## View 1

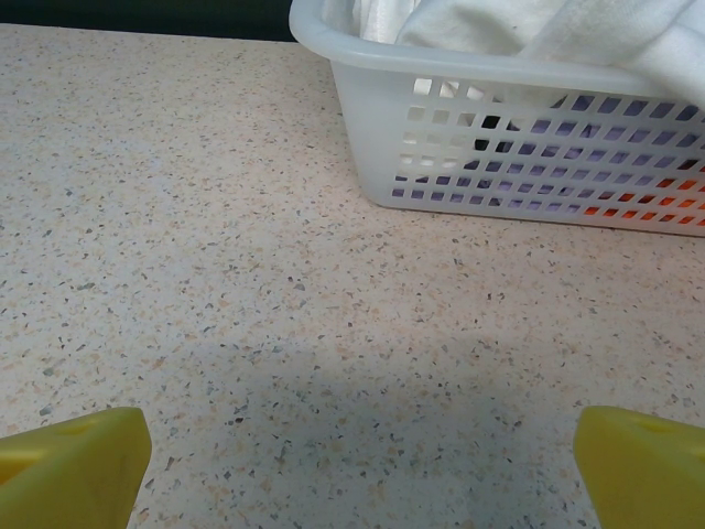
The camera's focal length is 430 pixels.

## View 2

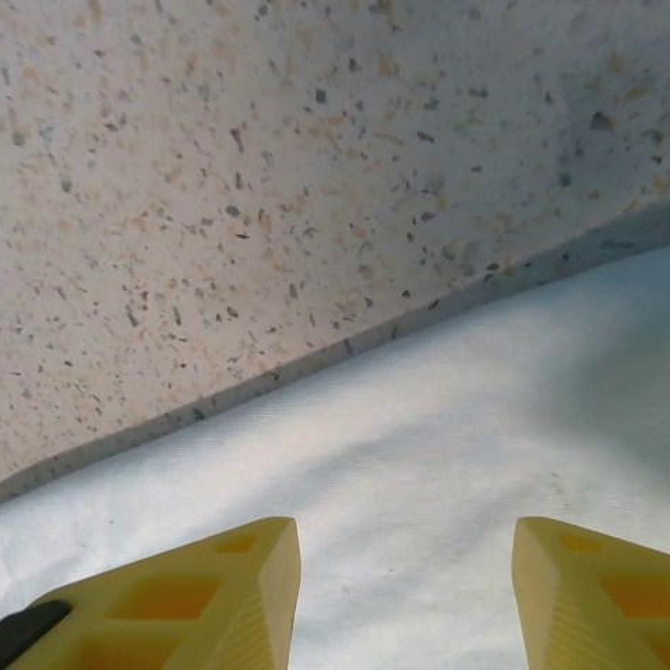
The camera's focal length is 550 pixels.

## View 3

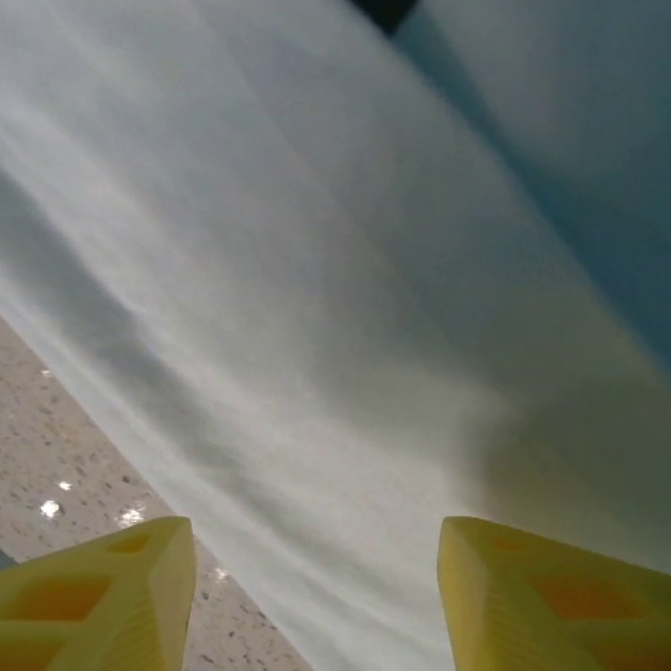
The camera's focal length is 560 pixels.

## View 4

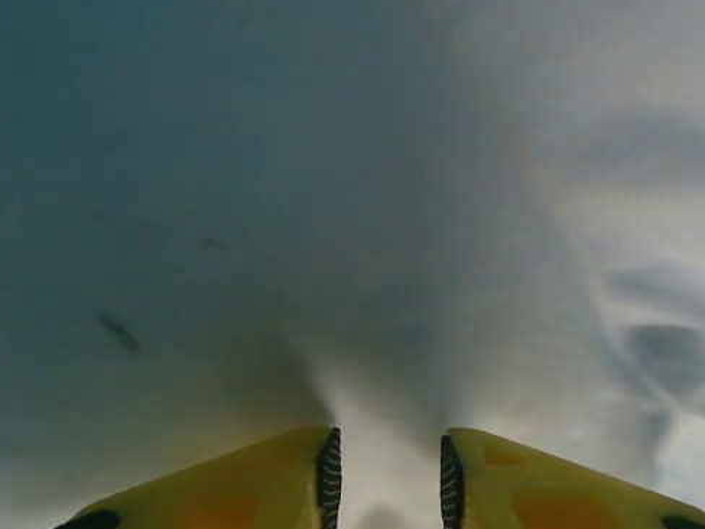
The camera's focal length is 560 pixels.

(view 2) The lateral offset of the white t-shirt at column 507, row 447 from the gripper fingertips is 2 cm to the right.
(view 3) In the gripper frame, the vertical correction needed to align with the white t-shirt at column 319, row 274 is 4 cm up.
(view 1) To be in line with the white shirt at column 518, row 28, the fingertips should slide 6 cm to the right.
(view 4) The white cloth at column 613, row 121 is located 7 cm from the end effector's fingertips.
